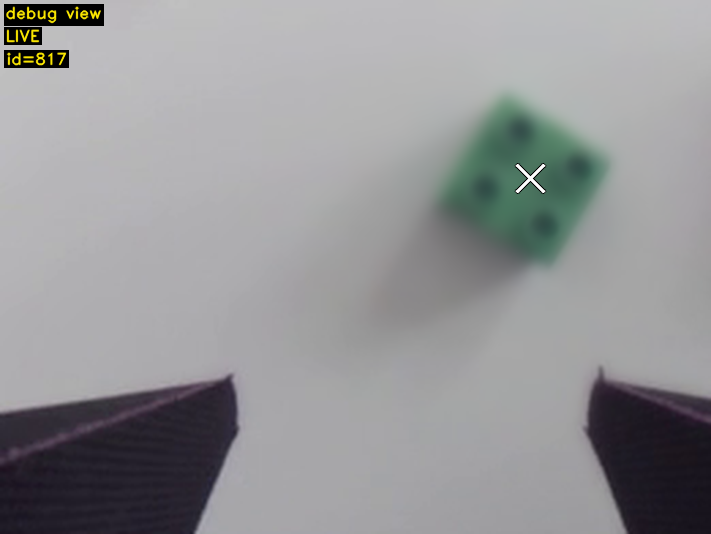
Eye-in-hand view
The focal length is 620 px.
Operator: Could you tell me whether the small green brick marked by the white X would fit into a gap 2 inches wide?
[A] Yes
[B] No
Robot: [A]
